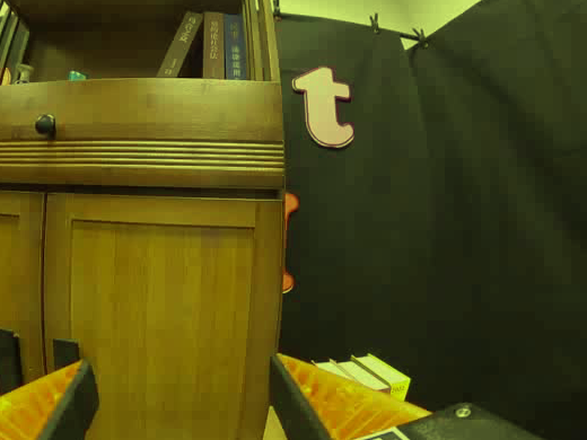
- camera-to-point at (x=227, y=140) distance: 16.4 inches
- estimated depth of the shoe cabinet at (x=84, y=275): 14.4 inches
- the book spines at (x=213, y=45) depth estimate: 26.2 inches
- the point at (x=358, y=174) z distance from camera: 44.8 inches
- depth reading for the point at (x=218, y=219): 16.2 inches
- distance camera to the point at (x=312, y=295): 42.1 inches
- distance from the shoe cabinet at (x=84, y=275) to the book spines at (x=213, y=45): 23.1 inches
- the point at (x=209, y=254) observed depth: 16.1 inches
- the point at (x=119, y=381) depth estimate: 14.6 inches
